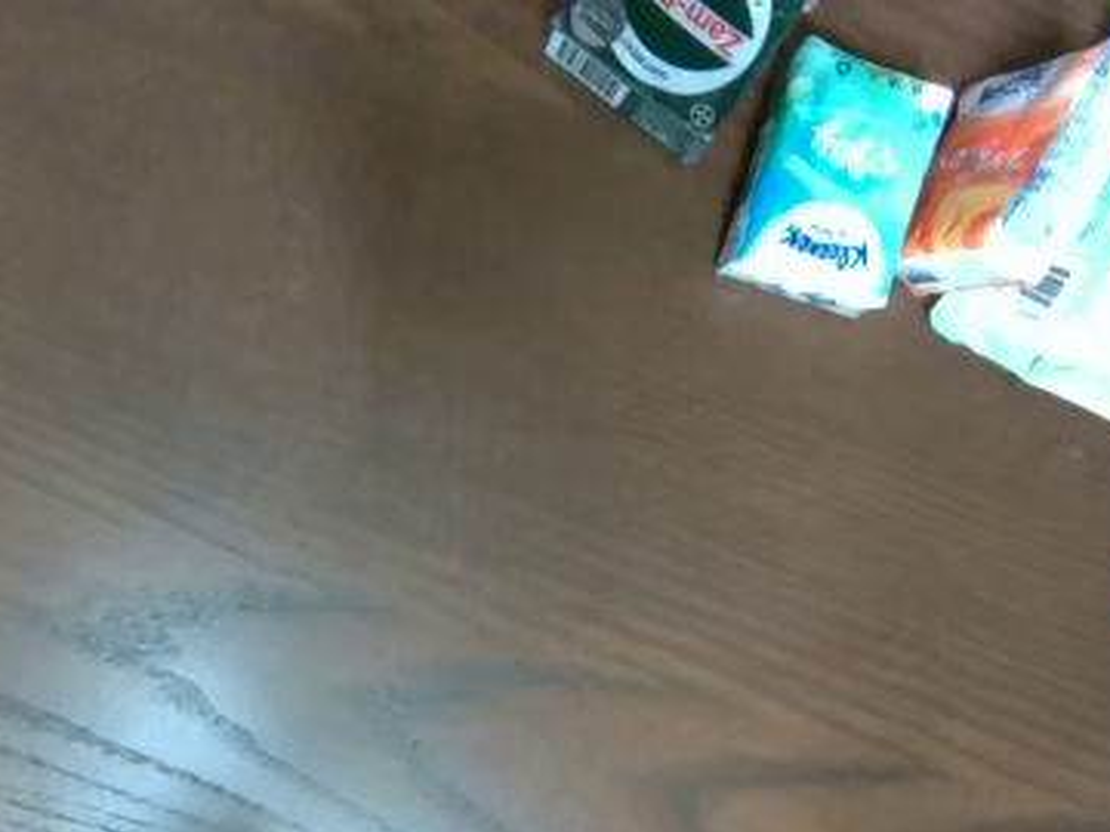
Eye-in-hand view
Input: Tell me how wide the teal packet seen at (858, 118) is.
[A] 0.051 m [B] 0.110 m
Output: A
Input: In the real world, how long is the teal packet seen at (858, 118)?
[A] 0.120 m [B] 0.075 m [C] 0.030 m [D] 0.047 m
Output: B
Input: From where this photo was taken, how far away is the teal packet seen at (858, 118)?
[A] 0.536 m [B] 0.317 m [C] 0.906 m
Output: B
